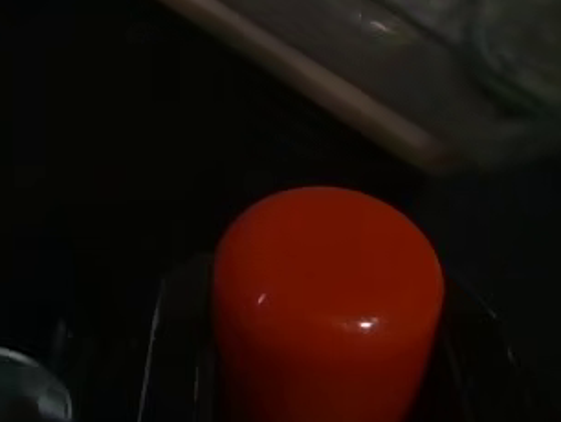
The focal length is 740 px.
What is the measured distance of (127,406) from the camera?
2.84 inches

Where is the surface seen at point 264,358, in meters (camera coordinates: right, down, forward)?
(-0.002, 0.014, 0.075)

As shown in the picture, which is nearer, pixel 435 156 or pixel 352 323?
pixel 352 323

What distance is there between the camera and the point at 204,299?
8.4 cm

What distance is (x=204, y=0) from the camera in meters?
0.49

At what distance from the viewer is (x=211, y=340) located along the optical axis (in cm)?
8.0

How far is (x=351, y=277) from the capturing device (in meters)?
0.07

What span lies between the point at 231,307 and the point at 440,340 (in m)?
0.02

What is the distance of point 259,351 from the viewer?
0.07 meters

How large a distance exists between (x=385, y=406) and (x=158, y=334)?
0.02 metres

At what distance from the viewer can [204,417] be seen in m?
0.07

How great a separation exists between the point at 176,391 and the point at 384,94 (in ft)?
1.35

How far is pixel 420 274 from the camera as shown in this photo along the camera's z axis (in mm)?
78

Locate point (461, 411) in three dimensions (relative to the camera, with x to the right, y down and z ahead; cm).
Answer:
(1.7, 1.9, 7.5)

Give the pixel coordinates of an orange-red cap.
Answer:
(327, 334)

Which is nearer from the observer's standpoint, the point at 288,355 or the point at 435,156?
the point at 288,355

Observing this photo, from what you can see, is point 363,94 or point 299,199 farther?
point 363,94
